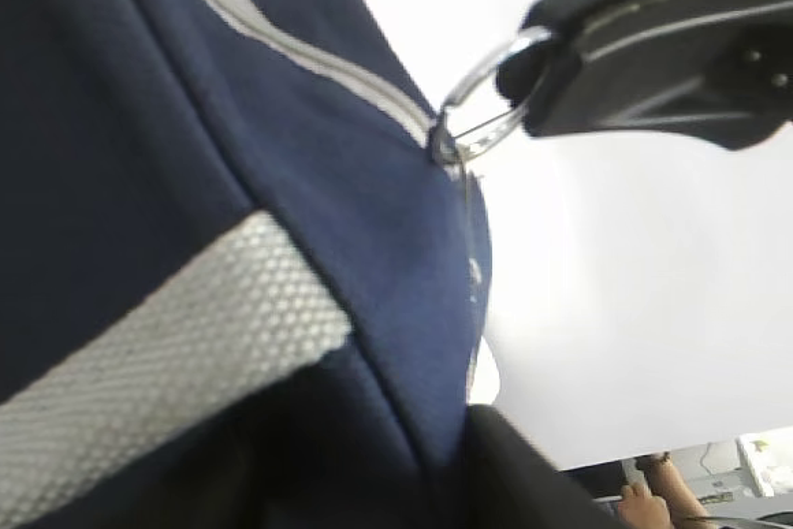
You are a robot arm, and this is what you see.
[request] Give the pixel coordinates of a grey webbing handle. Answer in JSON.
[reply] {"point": [152, 382]}
